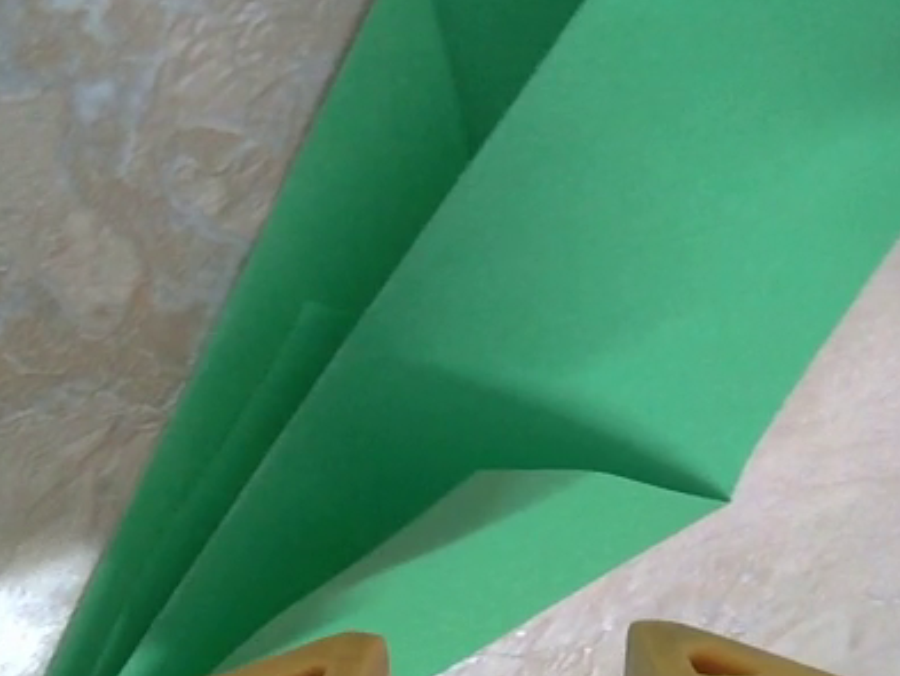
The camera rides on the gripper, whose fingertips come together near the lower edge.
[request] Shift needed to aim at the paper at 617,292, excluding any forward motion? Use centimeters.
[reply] 1.5 cm to the right, 2.6 cm up
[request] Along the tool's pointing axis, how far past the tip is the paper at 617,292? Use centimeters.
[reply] 3.9 cm
